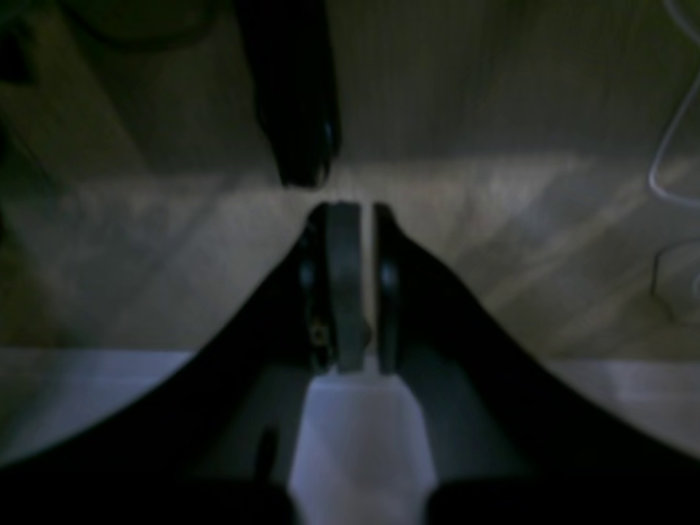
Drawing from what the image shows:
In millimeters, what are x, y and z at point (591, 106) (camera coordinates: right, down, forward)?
(385, -249, 620)

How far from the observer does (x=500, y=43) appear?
570 millimetres

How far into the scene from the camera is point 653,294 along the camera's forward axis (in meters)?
0.88

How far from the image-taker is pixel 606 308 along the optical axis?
0.93 meters

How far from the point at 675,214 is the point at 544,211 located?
0.24 metres

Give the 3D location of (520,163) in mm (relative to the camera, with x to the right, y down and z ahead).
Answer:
(305, -177, 704)

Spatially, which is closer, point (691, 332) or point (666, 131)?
point (666, 131)

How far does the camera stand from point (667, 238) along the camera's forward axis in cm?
77.7

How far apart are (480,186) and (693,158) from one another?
13.93 inches

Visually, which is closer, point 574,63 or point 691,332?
point 574,63

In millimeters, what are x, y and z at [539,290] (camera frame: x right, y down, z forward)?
(443, 66, 914)

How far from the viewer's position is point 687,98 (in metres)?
0.59

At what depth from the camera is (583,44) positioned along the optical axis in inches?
21.91

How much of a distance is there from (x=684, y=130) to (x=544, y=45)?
11.32 inches

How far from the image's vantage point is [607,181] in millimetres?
710

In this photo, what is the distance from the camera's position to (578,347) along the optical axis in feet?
3.43

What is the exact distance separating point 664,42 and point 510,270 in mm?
480

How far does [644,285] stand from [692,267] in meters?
0.10

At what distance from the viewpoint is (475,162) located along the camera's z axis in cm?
69.6

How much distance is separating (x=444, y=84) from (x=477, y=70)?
5.4 centimetres
